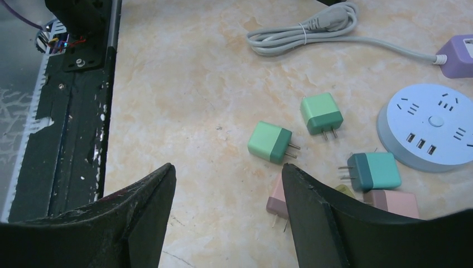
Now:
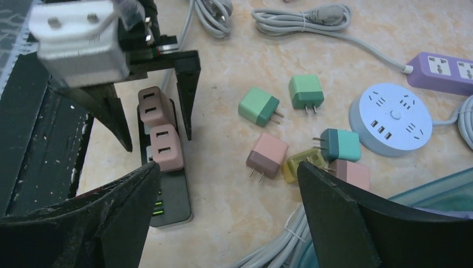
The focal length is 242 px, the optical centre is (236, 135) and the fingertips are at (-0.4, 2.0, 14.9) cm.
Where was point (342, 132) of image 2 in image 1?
[371, 154]
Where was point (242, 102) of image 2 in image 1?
[251, 141]
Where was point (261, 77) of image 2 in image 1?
[269, 106]
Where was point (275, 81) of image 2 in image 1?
[284, 107]
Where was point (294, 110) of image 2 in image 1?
[312, 136]
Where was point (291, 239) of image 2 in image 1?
out of view
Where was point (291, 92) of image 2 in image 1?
[305, 117]
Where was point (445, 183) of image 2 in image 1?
out of view
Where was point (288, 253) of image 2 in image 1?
out of view
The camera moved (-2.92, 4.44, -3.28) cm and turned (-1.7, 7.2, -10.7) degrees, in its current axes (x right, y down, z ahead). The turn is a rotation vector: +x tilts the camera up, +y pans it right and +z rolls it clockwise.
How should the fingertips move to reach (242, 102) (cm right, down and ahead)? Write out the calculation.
Same point in image 1: (251, 141)
Lens distortion: small
Corrected for the turn = (251, 141) rotated by (1.7, -7.2, 10.7) degrees = (220, 134)
Shift in y = 134 - 102 = 32 px
Pixels from centre = 134 - 135 = -1 px
Depth = (focal length * move down - pixels from centre * move ahead) / shift = (242 * 4.44 - (-1) * (-3.28)) / 32 = (1074.48 - 3.28) / 32 = 1071.2 / 32 = 33.5 cm
Right of the camera = (x - centre x) * depth / focal length = (242 - 236) * 33.5 / 242 = 0.8 cm
Down from the camera = (y - centre y) * depth / focal length = (102 - 135) * 33.5 / 242 = -4.6 cm
Offset = (right, down, depth) - fingertips = (0.8, -4.6, 33.5) - (-0.4, 2.0, 14.9) = (1.2, -6.6, 18.6) cm
Is that point where the fingertips would close? no
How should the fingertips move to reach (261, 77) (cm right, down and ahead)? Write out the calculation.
Same point in image 1: (269, 106)
Lens distortion: small
Corrected for the turn = (269, 106) rotated by (1.7, -7.2, 10.7) degrees = (244, 103)
Shift in y = 103 - 77 = 26 px
Pixels from centre = 103 - 135 = -32 px
Depth = (focal length * move down - pixels from centre * move ahead) / shift = (242 * 4.44 - (-32) * (-3.28)) / 26 = (1074.48 - 104.96) / 26 = 969.52 / 26 = 37.3 cm
Right of the camera = (x - centre x) * depth / focal length = (261 - 236) * 37.3 / 242 = 3.9 cm
Down from the camera = (y - centre y) * depth / focal length = (77 - 135) * 37.3 / 242 = -8.9 cm
Offset = (right, down, depth) - fingertips = (3.9, -8.9, 37.3) - (-0.4, 2.0, 14.9) = (4.3, -10.9, 22.4) cm
Is that point where the fingertips would close? no
